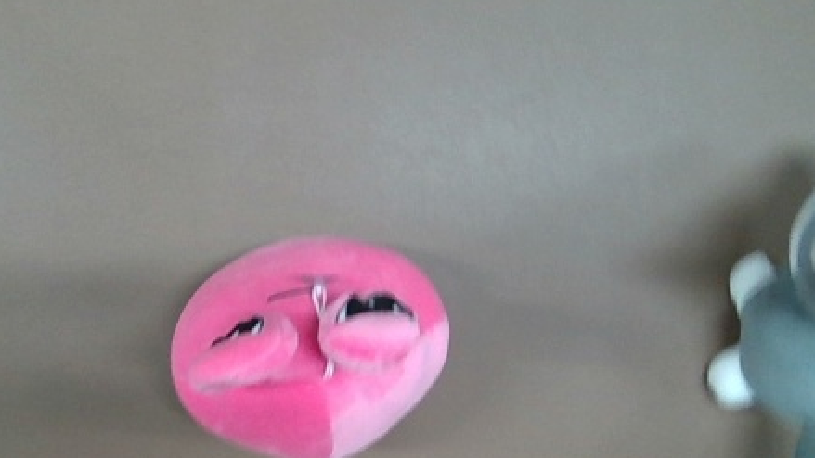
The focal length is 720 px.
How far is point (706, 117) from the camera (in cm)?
52.0
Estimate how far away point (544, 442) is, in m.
0.571
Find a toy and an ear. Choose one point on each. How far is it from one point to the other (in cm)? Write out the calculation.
Toy: at (312, 340), depth ≈ 40.9 cm
Ear: at (255, 349), depth ≈ 37.5 cm
Difference across the image ≈ 3.0 cm
Depth difference = 40.9 − 37.5 = 3.4 cm
Distance = √(difference across the image² + depth difference²) = √(3.0² + 3.4²) = 4.5 cm
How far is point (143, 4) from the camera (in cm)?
52.9
